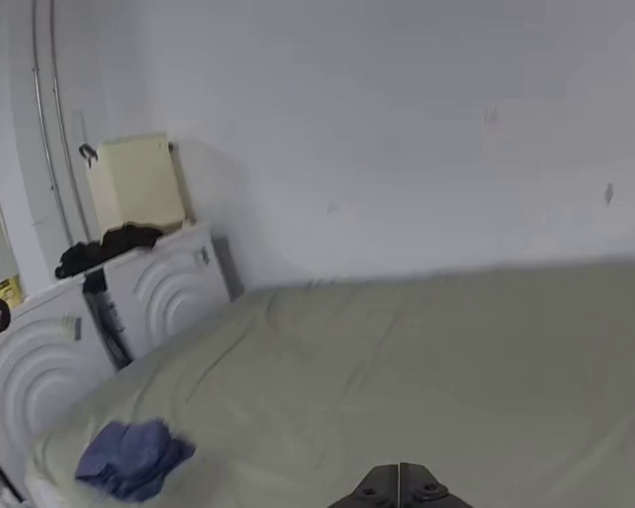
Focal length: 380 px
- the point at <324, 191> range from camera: 148cm
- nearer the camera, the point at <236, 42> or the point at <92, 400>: the point at <92, 400>
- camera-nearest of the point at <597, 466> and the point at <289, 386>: the point at <597, 466>
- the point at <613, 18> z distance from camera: 75cm
